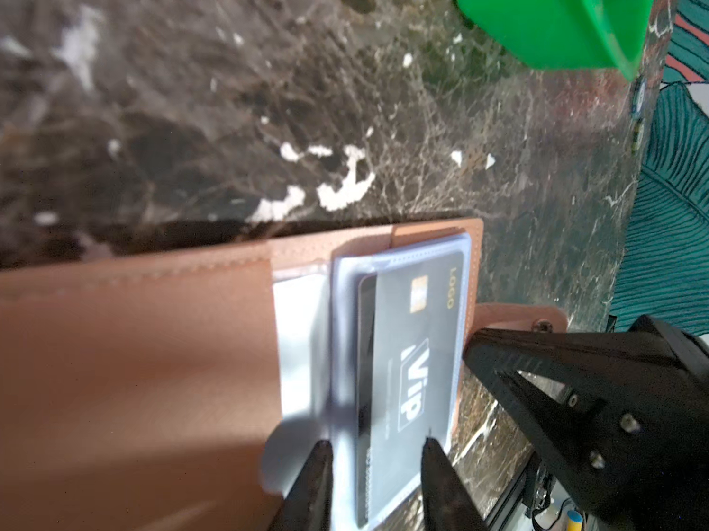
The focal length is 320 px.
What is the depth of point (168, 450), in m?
0.062
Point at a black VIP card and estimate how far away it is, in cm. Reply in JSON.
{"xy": [409, 300], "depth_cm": 10.5}
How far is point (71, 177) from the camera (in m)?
0.051
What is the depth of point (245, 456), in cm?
7.5
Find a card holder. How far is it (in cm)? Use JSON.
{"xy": [106, 407], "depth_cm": 5.4}
